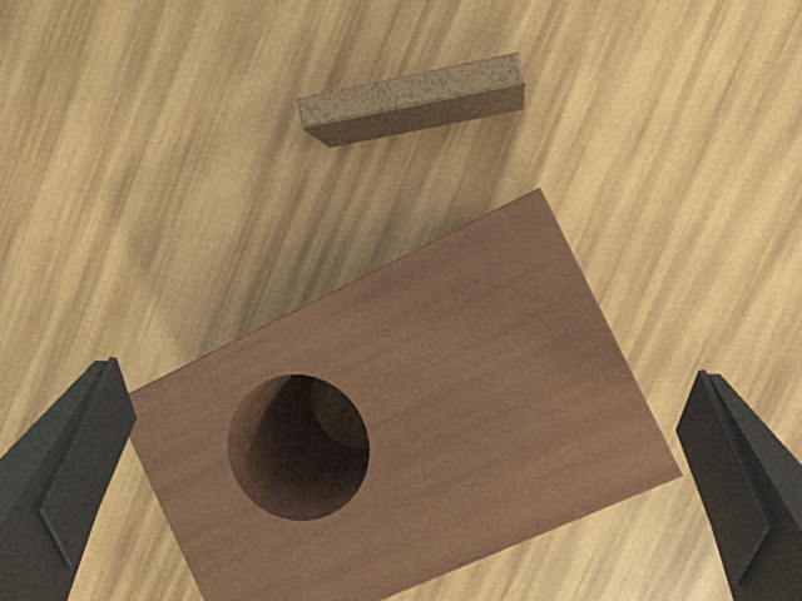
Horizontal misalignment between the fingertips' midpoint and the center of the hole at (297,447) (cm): 3.7cm
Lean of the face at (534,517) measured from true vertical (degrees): 90 deg
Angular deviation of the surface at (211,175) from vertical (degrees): 90 deg
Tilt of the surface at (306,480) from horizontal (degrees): 90 deg
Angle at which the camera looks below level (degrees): 80 deg
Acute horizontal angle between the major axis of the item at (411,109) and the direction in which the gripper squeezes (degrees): 10 deg
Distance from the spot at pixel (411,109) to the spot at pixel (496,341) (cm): 8.1cm
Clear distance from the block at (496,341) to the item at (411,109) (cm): 3.4cm
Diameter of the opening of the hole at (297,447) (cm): 3.6cm
